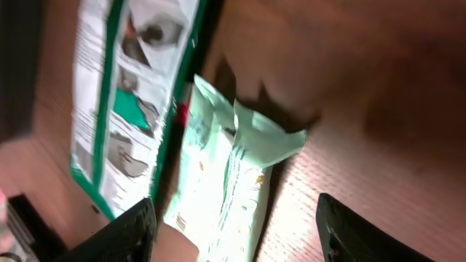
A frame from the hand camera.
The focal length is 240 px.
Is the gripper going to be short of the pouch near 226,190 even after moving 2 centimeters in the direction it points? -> Yes
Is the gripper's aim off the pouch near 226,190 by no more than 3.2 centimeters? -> Yes
